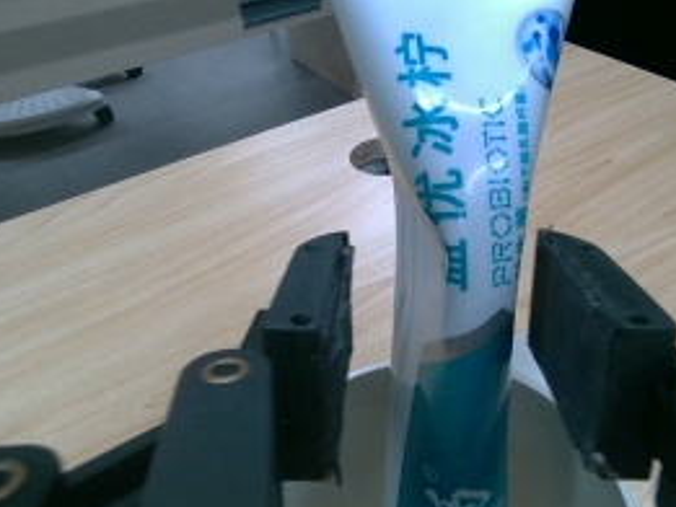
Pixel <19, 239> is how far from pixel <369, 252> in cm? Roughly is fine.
21 cm
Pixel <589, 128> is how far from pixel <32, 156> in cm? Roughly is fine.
163 cm
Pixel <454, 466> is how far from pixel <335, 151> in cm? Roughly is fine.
32 cm
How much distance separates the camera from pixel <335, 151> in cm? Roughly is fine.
39 cm
